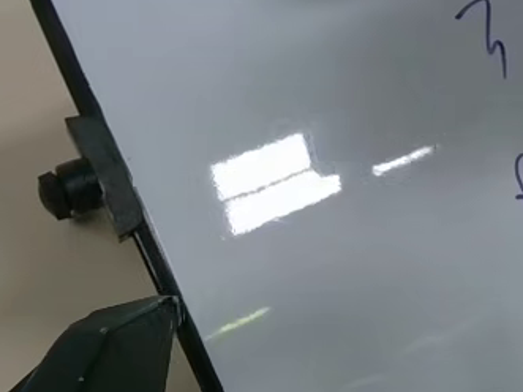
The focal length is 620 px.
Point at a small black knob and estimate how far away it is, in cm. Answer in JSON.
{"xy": [70, 190], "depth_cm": 15.2}
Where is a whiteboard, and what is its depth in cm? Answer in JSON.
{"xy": [417, 119], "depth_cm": 19.2}
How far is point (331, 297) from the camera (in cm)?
17.5
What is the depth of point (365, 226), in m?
0.182
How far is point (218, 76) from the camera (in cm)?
17.3
